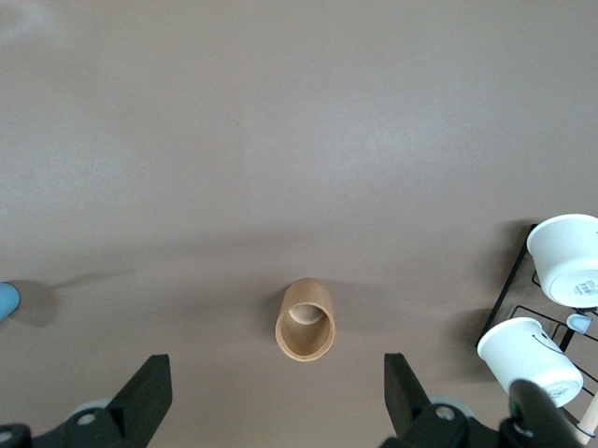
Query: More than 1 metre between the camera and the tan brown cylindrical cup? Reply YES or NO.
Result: NO.
